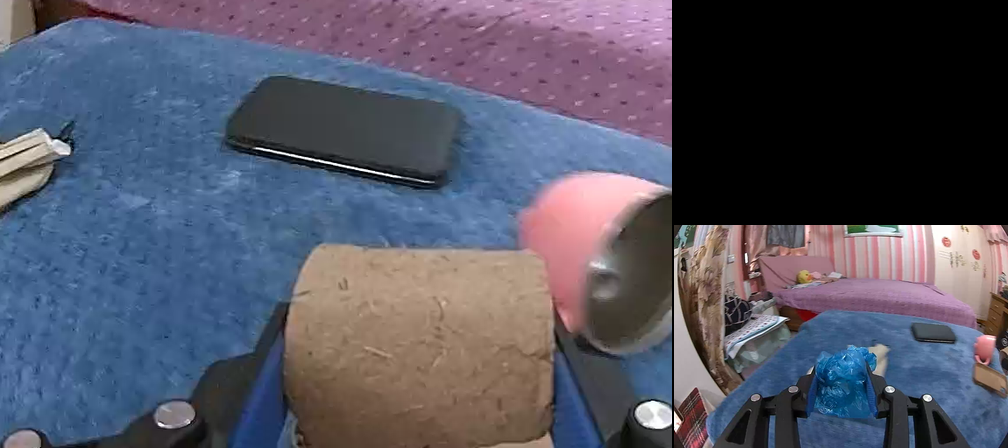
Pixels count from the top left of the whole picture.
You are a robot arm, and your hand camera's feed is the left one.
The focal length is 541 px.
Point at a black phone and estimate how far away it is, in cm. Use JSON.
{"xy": [345, 131], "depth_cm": 35.2}
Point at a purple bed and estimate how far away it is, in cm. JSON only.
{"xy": [455, 8], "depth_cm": 93.0}
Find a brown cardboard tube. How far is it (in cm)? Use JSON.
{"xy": [420, 354], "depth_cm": 9.8}
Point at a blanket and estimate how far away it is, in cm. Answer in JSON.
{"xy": [60, 315], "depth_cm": 21.0}
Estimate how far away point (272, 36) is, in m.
1.057
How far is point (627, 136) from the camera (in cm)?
39.4
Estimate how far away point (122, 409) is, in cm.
17.6
